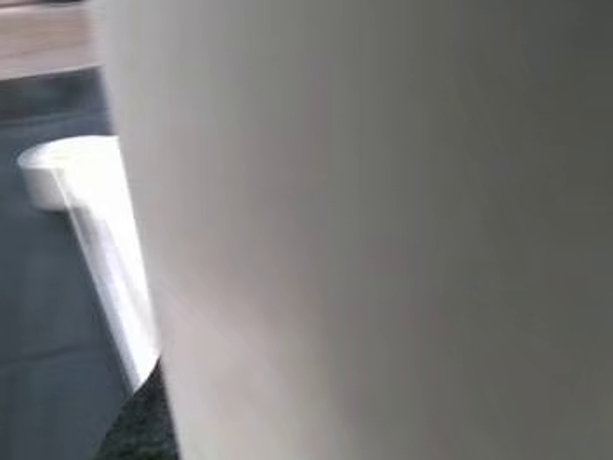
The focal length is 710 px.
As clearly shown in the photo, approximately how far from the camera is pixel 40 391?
14.16 inches

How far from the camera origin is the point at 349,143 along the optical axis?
0.154ft

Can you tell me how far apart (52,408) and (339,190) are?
338 mm

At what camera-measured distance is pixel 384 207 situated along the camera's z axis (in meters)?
0.05

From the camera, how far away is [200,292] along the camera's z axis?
5.8 centimetres

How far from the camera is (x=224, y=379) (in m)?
0.06

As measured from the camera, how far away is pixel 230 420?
6.3 centimetres

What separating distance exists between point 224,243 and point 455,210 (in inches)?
0.71

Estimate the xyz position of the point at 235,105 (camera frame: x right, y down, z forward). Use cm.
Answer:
(-0.5, -0.9, 4.9)

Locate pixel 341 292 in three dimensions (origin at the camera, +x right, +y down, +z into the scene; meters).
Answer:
(0.003, 0.005, 0.052)

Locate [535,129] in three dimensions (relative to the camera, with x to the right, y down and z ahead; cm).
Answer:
(1.5, -0.7, 4.5)

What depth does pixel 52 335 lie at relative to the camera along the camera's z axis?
1.313ft

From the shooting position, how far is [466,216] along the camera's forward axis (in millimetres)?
47

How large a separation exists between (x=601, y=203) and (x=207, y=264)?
0.098 ft

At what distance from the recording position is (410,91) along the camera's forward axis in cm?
4.5

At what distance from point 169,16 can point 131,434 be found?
1.86 inches

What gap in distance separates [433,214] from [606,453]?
2.6 cm
